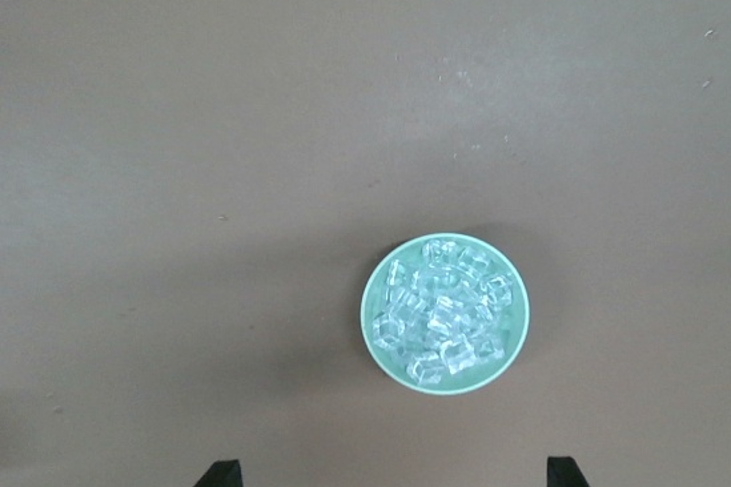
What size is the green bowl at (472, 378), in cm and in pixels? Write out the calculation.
Actual size ≈ 13.4 cm
Edge pixels: (361, 314), (529, 314)
Size in the image = 529 − 361 = 168 px
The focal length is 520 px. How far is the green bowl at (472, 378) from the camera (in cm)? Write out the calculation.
Depth = focal length × actual size ÷ size in the image = 520 × 13.4 ÷ 168 = 41.5 cm
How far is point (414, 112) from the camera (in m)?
0.420
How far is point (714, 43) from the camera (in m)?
0.409
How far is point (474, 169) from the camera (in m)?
0.431
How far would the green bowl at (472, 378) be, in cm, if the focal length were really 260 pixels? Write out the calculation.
Depth = focal length × actual size ÷ size in the image = 260 × 13.4 ÷ 168 = 20.7 cm
